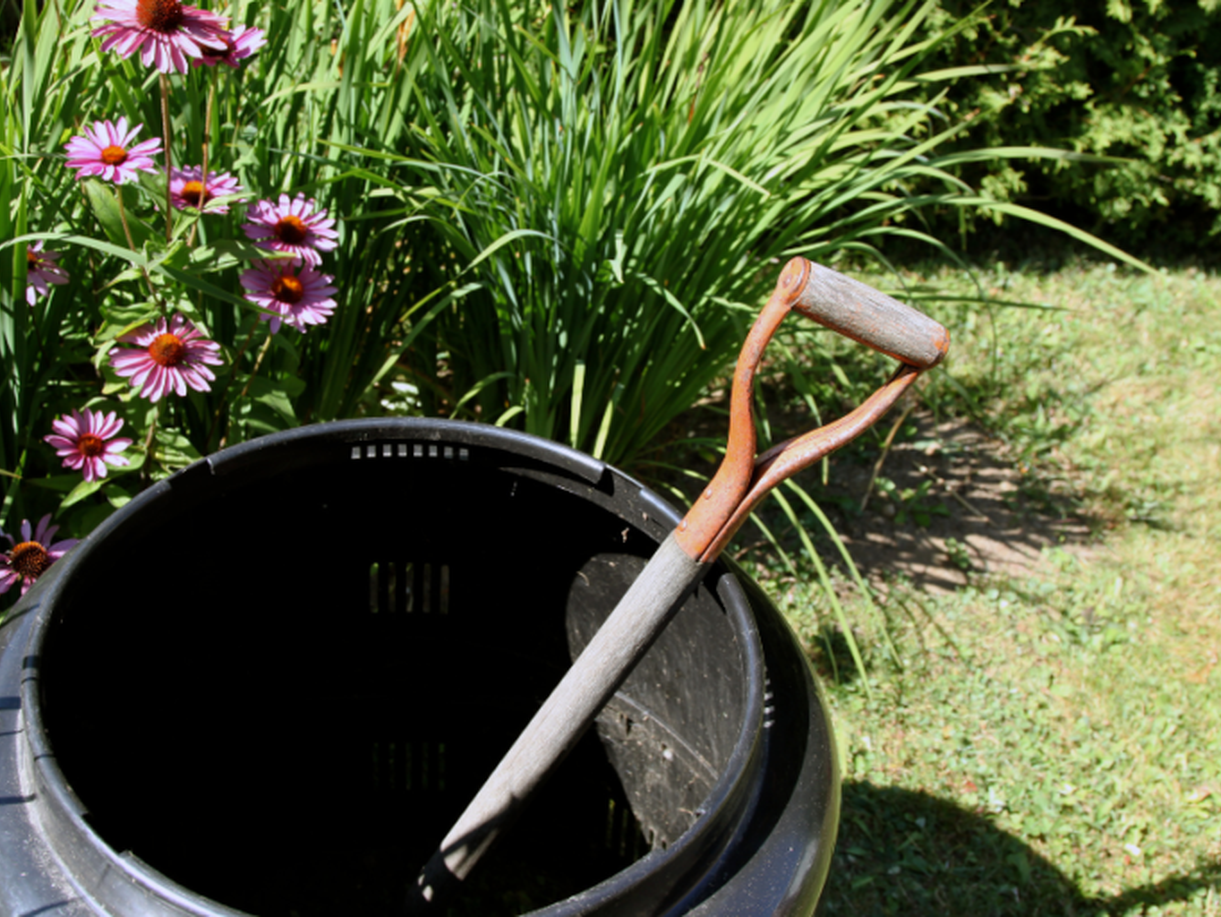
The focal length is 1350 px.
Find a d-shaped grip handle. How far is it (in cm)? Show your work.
Pixel: (872, 317)
Edge pixels: (804, 285), (944, 353)
Span in pixels = sqrt((944 - 804)**2 + (353 - 285)**2) = 156 px
True span ~ 10.5 cm
Distance from the camera = focal length * true span / span in pixels = 1350 * 10.5 / 156 = 90.9 cm
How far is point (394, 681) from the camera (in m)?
1.334
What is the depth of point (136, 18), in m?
1.127
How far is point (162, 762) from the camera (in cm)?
118.8
